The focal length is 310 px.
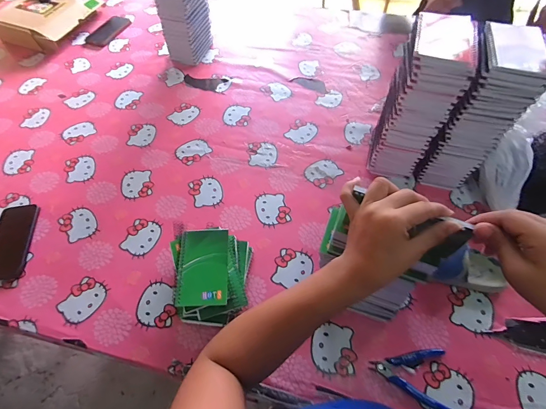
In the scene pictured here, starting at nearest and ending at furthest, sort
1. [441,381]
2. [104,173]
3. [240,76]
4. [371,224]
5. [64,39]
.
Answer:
[371,224] → [441,381] → [104,173] → [240,76] → [64,39]

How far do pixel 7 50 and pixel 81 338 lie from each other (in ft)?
3.69

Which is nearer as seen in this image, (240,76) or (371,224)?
(371,224)

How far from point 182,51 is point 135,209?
1.745ft

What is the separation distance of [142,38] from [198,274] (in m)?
0.92

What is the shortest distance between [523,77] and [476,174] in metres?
0.25

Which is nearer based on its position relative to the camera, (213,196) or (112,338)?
(112,338)

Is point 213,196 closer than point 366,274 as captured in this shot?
No

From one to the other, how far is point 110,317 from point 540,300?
60.7 cm

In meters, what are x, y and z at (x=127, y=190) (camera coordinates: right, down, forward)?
(-0.335, -0.033, 0.707)

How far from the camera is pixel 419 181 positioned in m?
0.70

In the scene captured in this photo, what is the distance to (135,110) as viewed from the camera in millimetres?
854

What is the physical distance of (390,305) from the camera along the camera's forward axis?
0.50m

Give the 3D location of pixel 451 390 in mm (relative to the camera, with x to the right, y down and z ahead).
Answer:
(278, 291, 495)

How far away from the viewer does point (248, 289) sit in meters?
0.58

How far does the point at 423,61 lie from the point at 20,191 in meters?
0.87

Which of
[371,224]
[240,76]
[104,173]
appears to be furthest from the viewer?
[240,76]

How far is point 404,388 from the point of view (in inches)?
19.37

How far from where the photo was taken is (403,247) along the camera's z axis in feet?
1.01

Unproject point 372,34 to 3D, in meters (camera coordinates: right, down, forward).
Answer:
(0.326, -0.558, 1.030)

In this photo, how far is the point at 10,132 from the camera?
2.657 ft

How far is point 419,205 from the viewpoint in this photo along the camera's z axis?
313 millimetres

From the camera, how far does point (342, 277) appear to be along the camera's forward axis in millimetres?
328
